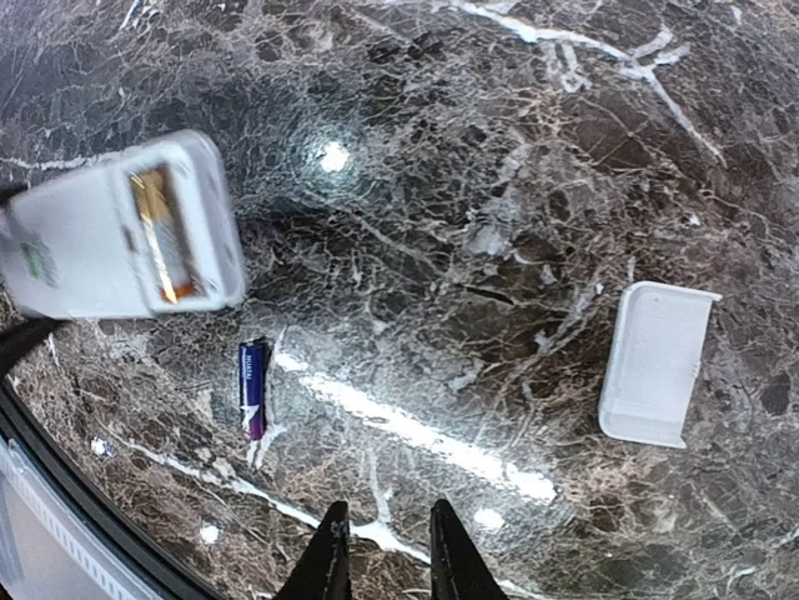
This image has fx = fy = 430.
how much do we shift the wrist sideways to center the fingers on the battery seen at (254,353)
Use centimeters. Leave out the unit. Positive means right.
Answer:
-5.7
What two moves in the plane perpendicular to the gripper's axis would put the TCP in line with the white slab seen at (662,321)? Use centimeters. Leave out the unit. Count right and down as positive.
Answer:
(9.2, -2.7)
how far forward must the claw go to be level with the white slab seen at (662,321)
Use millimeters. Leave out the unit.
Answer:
48
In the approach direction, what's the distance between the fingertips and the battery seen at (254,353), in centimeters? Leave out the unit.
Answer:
8.5
